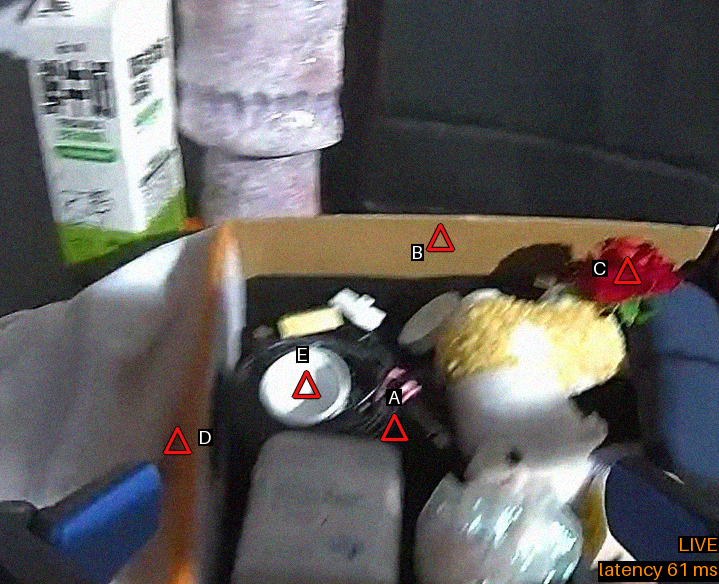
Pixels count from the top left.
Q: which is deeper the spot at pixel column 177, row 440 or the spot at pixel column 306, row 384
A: spot at pixel column 306, row 384
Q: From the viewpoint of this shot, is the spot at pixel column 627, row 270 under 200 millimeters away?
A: No
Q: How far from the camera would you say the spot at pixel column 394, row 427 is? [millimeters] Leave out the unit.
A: 332
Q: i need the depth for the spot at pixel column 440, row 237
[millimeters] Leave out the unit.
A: 400
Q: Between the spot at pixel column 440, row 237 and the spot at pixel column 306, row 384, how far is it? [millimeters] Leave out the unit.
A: 120
